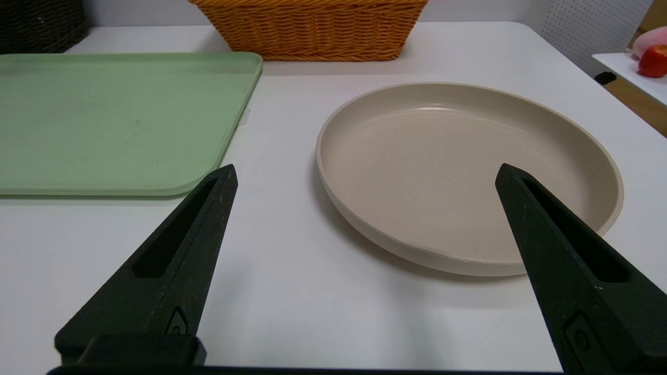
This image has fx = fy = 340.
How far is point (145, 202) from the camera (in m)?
0.256
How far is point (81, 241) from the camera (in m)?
0.228
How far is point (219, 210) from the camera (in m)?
0.109
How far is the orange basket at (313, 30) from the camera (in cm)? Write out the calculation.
Physical size ~ 24.0 cm
Opposite edges: (217, 30), (410, 30)
Apparent size = 410 - 217 = 193 px
Distance from the camera = focal length * physical size / apparent size = 340 * 24.0 / 193 = 42.3 cm
